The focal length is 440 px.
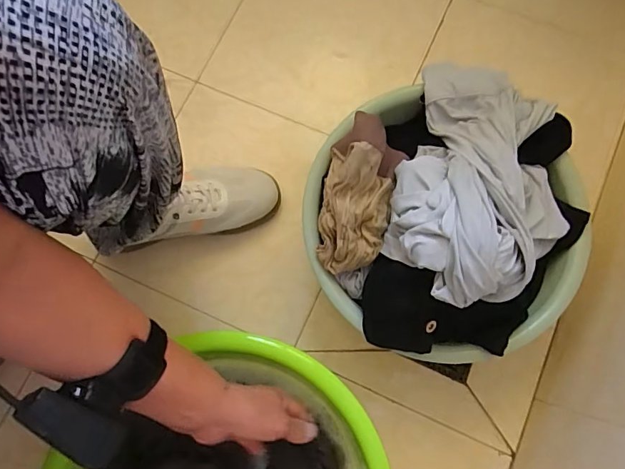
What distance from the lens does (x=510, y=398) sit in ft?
1.759

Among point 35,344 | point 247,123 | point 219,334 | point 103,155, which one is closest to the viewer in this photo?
point 103,155

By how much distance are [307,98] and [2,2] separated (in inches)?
19.35

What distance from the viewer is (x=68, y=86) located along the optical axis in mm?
208

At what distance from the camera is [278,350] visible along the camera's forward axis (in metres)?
0.460

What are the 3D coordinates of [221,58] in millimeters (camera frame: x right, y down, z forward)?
(-138, -269, 675)

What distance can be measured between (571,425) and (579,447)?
34mm

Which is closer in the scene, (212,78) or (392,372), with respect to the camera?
(392,372)

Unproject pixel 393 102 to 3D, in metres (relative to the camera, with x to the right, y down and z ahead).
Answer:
(0.096, -0.157, 0.518)

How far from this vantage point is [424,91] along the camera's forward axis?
1.651ft

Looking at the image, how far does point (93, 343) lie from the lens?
31.2cm

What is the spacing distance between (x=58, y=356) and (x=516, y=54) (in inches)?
27.25

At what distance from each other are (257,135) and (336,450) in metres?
0.429

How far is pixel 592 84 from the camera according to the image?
2.096 feet

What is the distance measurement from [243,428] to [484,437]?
31.3 centimetres

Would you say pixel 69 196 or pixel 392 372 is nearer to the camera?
pixel 69 196

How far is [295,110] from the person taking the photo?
0.649 m

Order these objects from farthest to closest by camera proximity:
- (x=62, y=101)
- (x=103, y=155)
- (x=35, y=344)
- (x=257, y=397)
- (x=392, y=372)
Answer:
(x=392, y=372)
(x=257, y=397)
(x=35, y=344)
(x=103, y=155)
(x=62, y=101)

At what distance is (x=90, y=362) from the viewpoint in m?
0.314

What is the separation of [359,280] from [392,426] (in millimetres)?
208

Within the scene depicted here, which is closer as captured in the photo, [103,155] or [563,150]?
[103,155]

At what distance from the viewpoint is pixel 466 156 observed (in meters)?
0.441

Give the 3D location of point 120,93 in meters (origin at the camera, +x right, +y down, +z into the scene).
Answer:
(-0.100, -0.074, 0.233)
